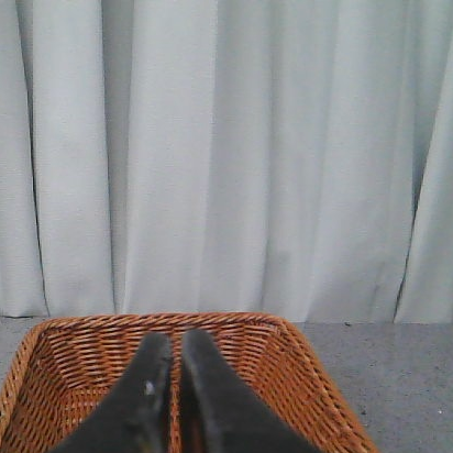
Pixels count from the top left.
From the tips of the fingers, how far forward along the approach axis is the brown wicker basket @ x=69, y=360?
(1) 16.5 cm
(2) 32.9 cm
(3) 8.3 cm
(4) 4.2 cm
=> 2
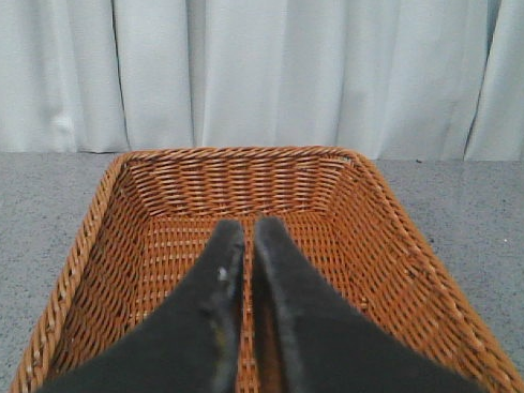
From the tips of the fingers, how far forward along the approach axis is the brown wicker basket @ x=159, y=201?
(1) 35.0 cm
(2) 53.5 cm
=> 1
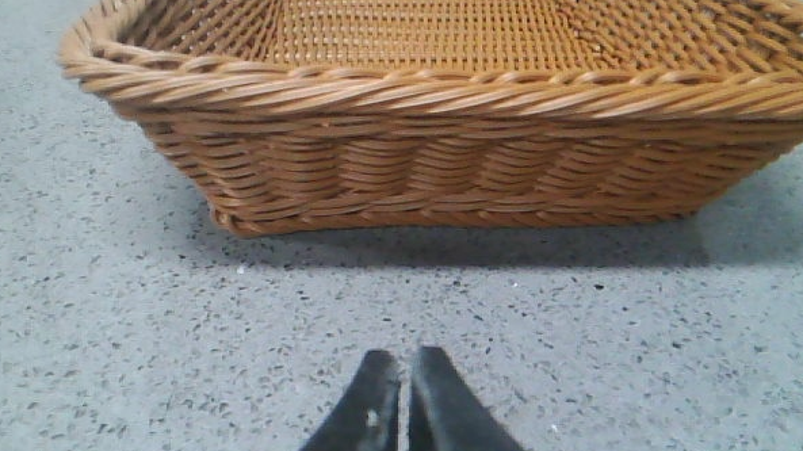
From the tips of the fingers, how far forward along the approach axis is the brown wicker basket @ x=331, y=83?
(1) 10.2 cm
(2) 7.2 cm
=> 2
